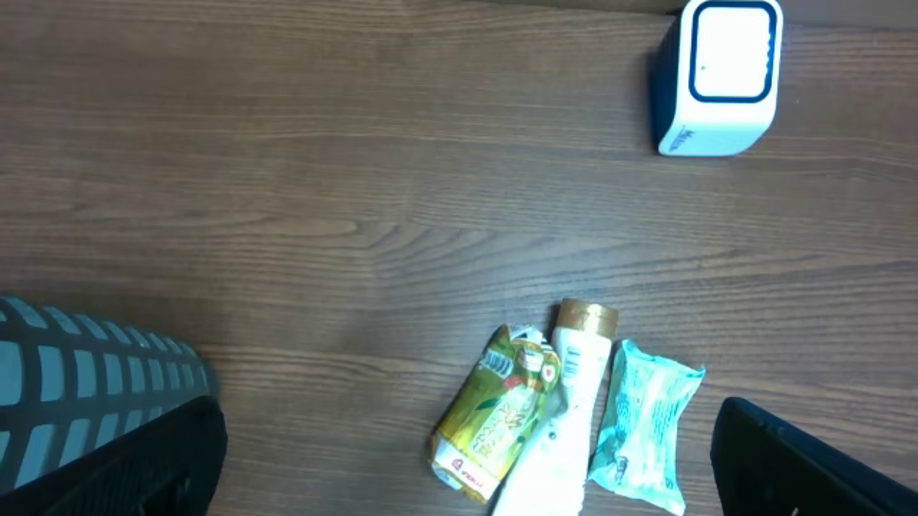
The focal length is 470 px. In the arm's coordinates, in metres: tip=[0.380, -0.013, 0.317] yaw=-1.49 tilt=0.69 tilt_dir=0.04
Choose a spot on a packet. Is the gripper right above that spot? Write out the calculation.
Packet: at (482, 432)
Spot straight below the gripper: (447, 383)
Offset right in the picture ≈ 0.027 m
Offset up in the picture ≈ -0.034 m
Picture right, in the arm's axes = (cos(yaw), sin(yaw)) = (cos(-1.49), sin(-1.49)) = (0.081, -0.997)
Picture up, in the arm's axes = (-sin(yaw), cos(yaw)) = (0.997, 0.081)
Move = offset right × picture right + offset up × picture up = 0.027 × (0.081, -0.997) + (-0.034) × (0.997, 0.081) = (-0.032, -0.030) m
Target = tip + move = (0.380, -0.013) + (-0.032, -0.030) = (0.348, -0.043) m
Length of the move = √((-0.032)² + (-0.030)²) = 0.044 m
Lined up (within 0.02 m)? 0.044 ≥ 0.02, so no
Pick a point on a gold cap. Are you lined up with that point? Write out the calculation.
Gold cap: at (584, 316)
Spot straight below the gripper: (447, 383)
Offset right in the picture ≈ 0.110 m
Offset up in the picture ≈ 0.055 m
Picture right, in the arm's axes = (cos(yaw), sin(yaw)) = (cos(-1.49), sin(-1.49)) = (0.081, -0.997)
Picture up, in the arm's axes = (-sin(yaw), cos(yaw)) = (0.997, 0.081)
Move = offset right × picture right + offset up × picture up = 0.110 × (0.081, -0.997) + 0.055 × (0.997, 0.081) = (0.064, -0.105) m
Target = tip + move = (0.380, -0.013) + (0.064, -0.105) = (0.444, -0.118) m
Length of the move = √(0.064² + (-0.105)²) = 0.123 m
Lined up (within 0.02 m)? 0.123 ≥ 0.02, so no
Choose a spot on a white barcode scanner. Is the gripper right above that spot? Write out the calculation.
White barcode scanner: at (719, 55)
Spot straight below the gripper: (447, 383)
Offset right in the picture ≈ 0.230 m
Offset up in the picture ≈ 0.277 m
Picture right, in the arm's axes = (cos(yaw), sin(yaw)) = (cos(-1.49), sin(-1.49)) = (0.081, -0.997)
Picture up, in the arm's axes = (-sin(yaw), cos(yaw)) = (0.997, 0.081)
Move = offset right × picture right + offset up × picture up = 0.230 × (0.081, -0.997) + 0.277 × (0.997, 0.081) = (0.295, -0.207) m
Target = tip + move = (0.380, -0.013) + (0.295, -0.207) = (0.675, -0.220) m
Length of the move = √(0.295² + (-0.207)²) = 0.360 m
Lined up (within 0.02 m)? 0.360 ≥ 0.02, so no
